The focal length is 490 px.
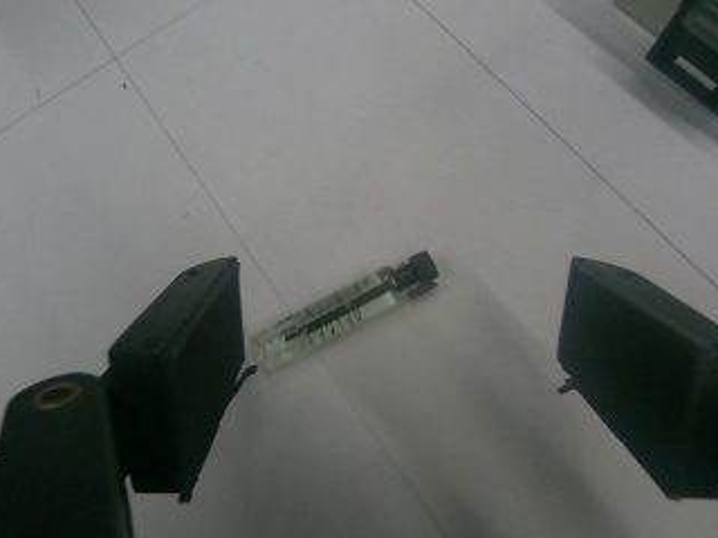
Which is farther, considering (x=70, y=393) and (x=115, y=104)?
(x=115, y=104)

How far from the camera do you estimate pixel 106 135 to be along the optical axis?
6.26 inches

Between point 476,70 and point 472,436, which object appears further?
point 476,70

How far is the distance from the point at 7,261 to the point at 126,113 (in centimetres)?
6.0

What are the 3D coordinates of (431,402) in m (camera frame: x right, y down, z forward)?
(0.019, 0.034, 0.124)

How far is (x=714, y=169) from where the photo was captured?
13.4 centimetres

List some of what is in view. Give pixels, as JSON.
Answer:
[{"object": "small clear glass vial", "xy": [346, 312]}]

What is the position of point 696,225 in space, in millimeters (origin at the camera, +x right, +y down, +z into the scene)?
(90, -12, 130)

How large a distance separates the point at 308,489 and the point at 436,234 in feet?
0.25

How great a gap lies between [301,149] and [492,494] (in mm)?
109

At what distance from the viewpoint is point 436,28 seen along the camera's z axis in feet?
0.52

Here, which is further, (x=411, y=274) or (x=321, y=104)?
(x=321, y=104)

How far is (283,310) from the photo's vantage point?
0.445ft

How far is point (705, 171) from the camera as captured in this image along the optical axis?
0.13 meters

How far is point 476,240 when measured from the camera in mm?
135

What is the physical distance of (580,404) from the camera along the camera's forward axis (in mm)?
120

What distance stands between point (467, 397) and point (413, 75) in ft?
0.32

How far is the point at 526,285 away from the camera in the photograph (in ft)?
0.43
